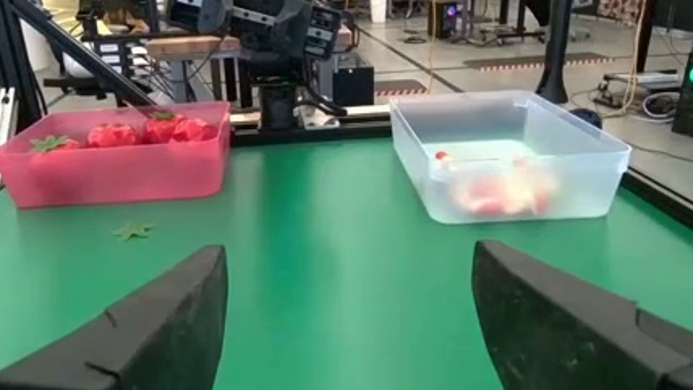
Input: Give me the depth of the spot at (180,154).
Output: Roughly 23 in.
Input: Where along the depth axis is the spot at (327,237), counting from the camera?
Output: 20 in from the camera.
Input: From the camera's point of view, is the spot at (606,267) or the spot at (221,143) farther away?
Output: I'd go with the spot at (221,143).
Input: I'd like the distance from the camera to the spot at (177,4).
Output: Depth: 22 in.
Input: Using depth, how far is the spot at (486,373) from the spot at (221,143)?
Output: Just about 15 in.
